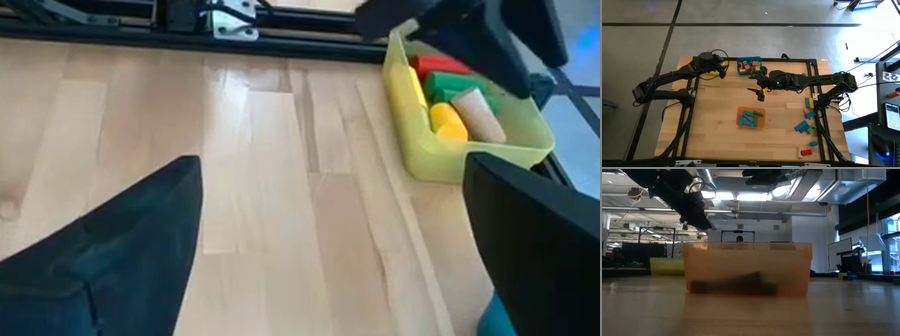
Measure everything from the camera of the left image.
left or right the yellow bin at (468, 123) = right
